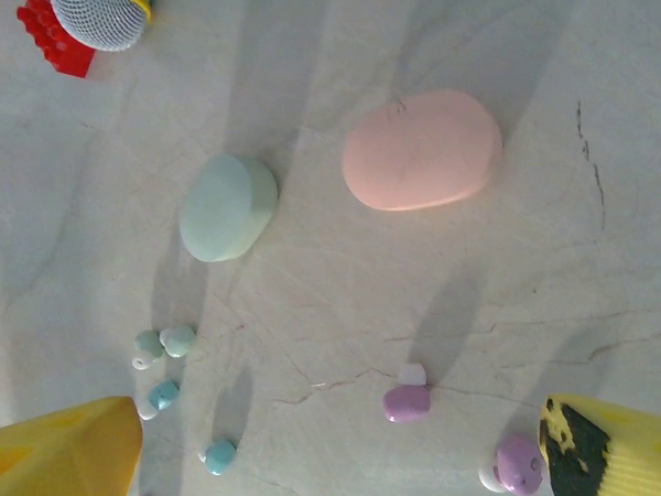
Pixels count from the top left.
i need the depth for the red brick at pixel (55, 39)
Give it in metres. 0.295 metres
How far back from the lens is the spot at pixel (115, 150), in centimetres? 30.0 centimetres
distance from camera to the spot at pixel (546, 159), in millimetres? 158 millimetres
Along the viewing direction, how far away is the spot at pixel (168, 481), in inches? 11.7 inches
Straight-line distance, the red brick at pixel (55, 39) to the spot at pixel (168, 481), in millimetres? 314 millimetres
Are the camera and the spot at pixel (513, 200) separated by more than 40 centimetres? no
